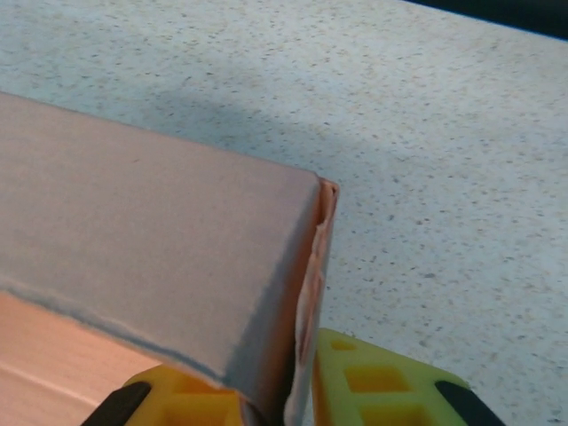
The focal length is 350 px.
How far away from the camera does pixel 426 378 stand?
0.210 ft

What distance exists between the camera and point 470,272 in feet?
0.76

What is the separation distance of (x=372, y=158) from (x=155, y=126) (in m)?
0.17

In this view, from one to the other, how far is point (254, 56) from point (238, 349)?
29.8 centimetres

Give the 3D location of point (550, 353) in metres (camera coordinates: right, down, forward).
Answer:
(0.164, 0.085, 0.213)

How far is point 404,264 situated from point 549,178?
0.481 ft

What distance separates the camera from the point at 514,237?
0.25 m

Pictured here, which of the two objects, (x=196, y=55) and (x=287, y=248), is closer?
(x=287, y=248)

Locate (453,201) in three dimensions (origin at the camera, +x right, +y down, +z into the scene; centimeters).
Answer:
(12.4, -1.2, 25.6)

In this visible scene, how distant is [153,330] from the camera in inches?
2.58

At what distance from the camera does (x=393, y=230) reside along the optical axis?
0.24 metres

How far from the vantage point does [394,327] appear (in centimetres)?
21.5

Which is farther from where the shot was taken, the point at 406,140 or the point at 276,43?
the point at 276,43

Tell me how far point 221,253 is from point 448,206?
22.2 cm

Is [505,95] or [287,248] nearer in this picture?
[287,248]

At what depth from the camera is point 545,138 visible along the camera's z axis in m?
0.29

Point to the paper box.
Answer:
(150, 257)

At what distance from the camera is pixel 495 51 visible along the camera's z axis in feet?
1.08
